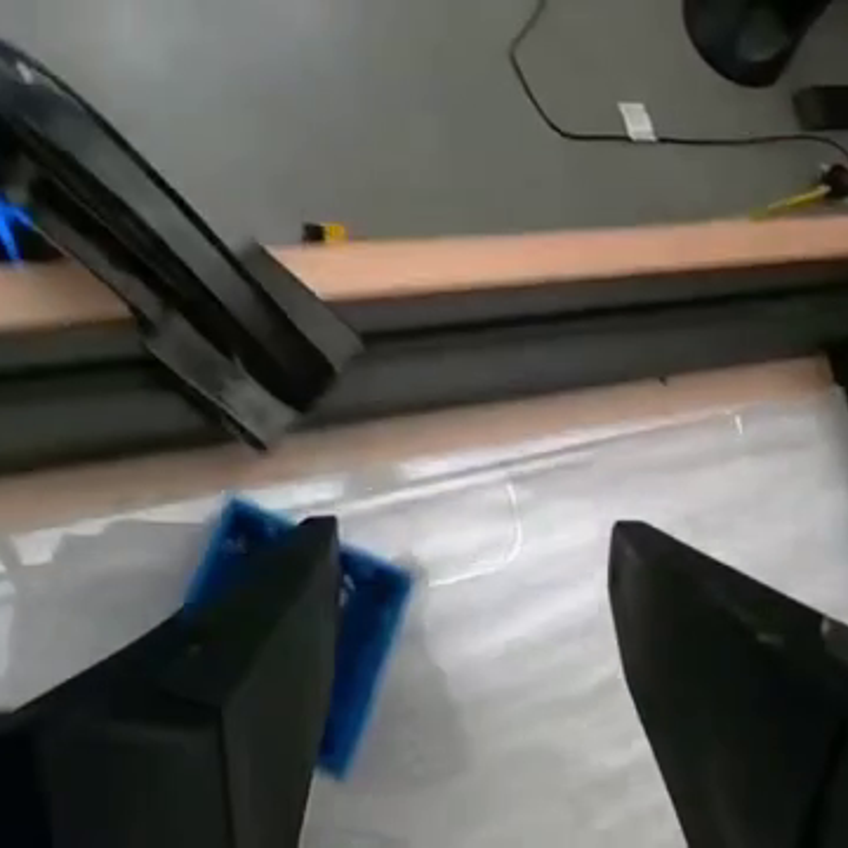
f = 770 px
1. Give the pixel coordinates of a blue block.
(368,630)
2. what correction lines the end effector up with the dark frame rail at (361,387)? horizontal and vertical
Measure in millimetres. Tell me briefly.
You'd go 19 millimetres to the left and 15 millimetres up.
